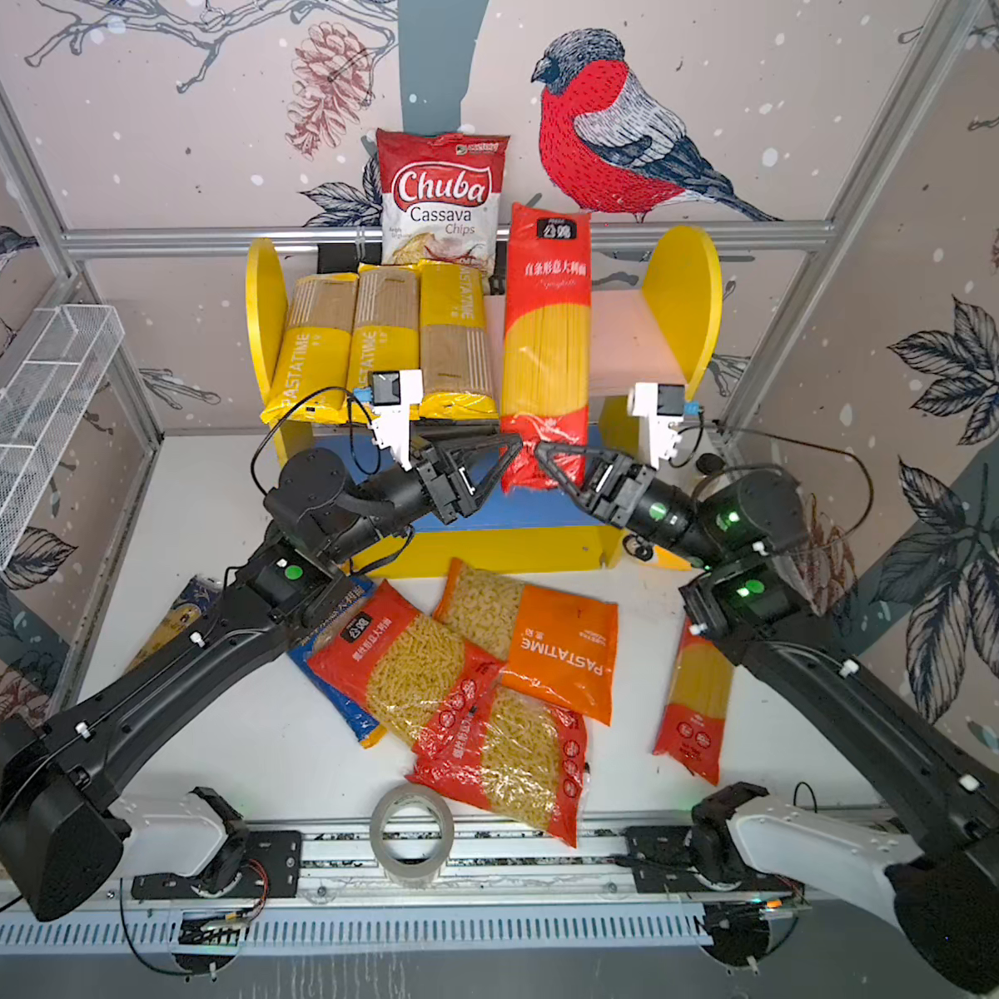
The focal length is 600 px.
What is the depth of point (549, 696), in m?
0.863
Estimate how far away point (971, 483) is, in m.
0.722
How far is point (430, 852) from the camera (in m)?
0.760
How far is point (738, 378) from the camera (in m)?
1.189
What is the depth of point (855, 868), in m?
0.498
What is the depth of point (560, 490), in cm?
60.1
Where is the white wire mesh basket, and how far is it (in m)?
(61, 370), 0.901 m
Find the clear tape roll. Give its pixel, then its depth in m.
(423, 792), 0.764 m
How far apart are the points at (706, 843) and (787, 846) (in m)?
0.110
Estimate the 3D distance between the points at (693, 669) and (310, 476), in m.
0.698
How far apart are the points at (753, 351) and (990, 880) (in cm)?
94.7
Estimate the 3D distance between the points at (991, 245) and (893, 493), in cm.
31.9
